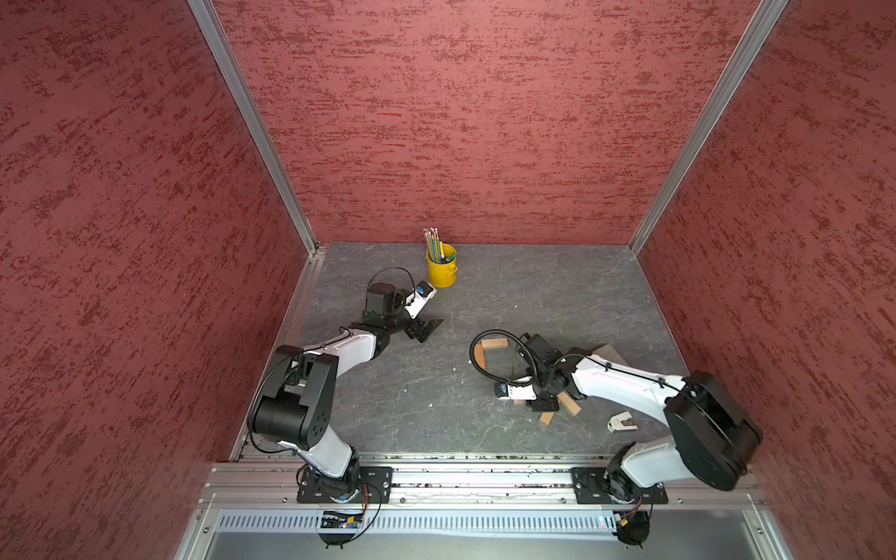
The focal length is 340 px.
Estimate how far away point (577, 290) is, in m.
1.119
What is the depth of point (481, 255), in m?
1.217
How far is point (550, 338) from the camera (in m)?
1.018
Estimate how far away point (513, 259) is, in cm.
120.1
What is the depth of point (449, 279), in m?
1.112
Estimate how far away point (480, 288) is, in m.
1.118
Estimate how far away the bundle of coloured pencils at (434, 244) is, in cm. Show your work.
Edges: (431, 226), (438, 262)
Real span ≈ 11.2 cm
Span in the image = √((438 - 431)² + (262 - 226)²) = 37 px
Distance = focal length × real span / span in the image = 340 × 11.2 / 37 = 102.9 cm
